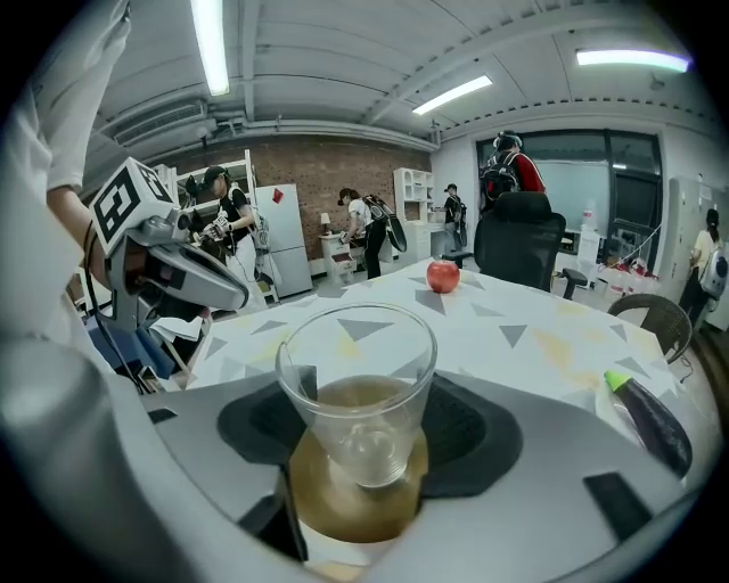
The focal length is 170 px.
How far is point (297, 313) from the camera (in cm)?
36.7
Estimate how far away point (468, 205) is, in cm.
319.7
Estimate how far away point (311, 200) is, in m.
2.756
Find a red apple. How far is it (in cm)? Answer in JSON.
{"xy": [444, 273], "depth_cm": 37.1}
